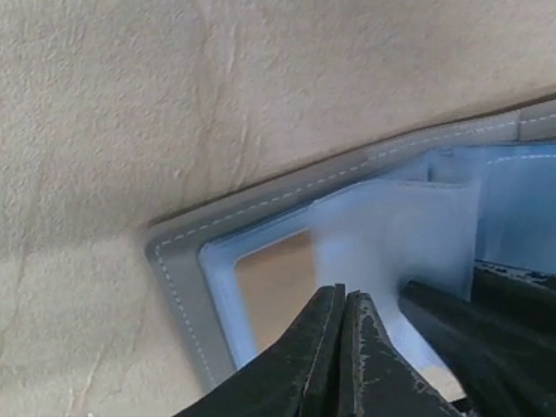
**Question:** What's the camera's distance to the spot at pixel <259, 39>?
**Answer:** 13.6 cm

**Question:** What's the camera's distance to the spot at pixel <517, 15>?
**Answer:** 15.1 cm

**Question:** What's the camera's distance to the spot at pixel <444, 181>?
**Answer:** 16.6 cm

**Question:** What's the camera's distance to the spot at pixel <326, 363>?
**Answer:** 10.4 cm

